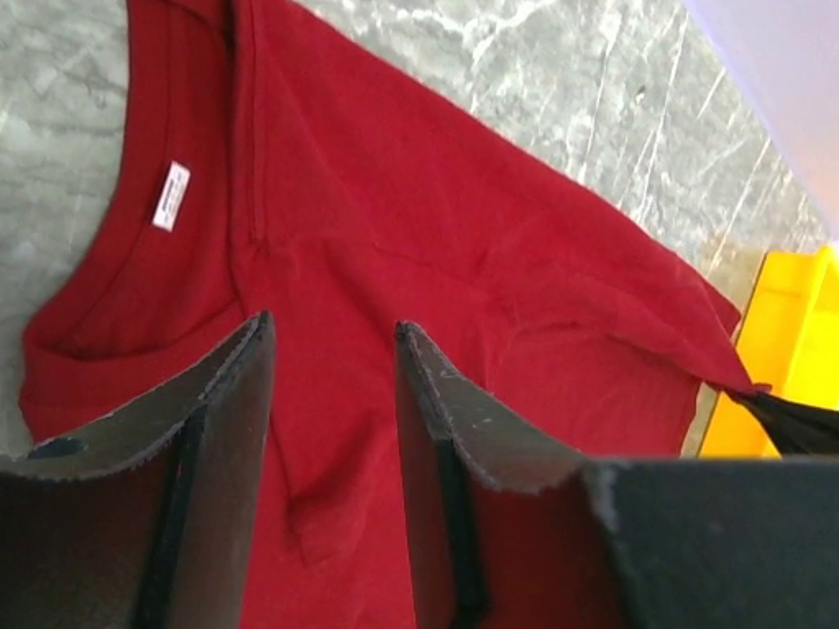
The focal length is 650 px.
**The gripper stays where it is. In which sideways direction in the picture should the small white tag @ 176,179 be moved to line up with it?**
Right

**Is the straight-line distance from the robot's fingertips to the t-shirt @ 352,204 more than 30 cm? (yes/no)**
No

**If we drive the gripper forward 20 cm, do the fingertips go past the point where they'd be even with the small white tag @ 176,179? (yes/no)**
Yes

